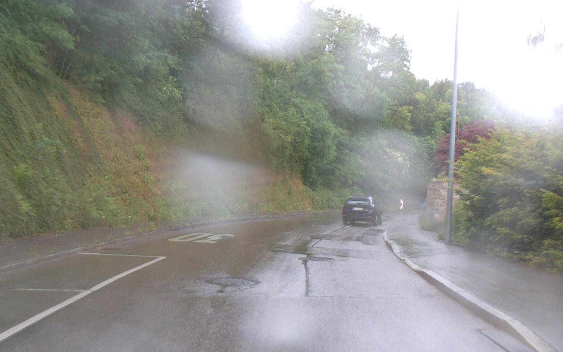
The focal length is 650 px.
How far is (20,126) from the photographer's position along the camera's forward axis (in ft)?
53.8

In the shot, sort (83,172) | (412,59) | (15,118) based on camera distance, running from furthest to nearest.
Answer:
(412,59), (83,172), (15,118)

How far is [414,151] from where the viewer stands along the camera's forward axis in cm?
7540

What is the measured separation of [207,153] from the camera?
36024mm

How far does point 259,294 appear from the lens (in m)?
9.01

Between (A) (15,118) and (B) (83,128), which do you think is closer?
(A) (15,118)

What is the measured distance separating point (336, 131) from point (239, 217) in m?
24.2

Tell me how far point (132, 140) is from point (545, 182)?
18588mm

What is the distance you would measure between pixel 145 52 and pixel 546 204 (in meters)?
23.0

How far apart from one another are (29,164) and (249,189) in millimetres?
24240

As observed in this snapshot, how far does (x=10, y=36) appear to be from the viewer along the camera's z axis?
62.3 feet

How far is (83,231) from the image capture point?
58.7 feet

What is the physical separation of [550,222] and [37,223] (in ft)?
38.0

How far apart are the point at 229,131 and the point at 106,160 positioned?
642 inches

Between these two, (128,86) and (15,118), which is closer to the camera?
(15,118)

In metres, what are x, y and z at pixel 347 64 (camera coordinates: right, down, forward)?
(6.94, -11.17, 67.89)

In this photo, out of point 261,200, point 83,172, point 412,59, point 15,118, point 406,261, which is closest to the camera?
point 406,261

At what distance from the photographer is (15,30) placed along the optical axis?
63.3ft

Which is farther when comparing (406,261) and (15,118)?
(15,118)

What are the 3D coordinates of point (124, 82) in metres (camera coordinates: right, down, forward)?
(-6.31, -3.59, 26.02)

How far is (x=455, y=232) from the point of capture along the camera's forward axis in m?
17.5

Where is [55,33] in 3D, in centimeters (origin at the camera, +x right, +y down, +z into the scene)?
(-697, -419, 1999)

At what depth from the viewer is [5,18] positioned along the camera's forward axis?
19.5m
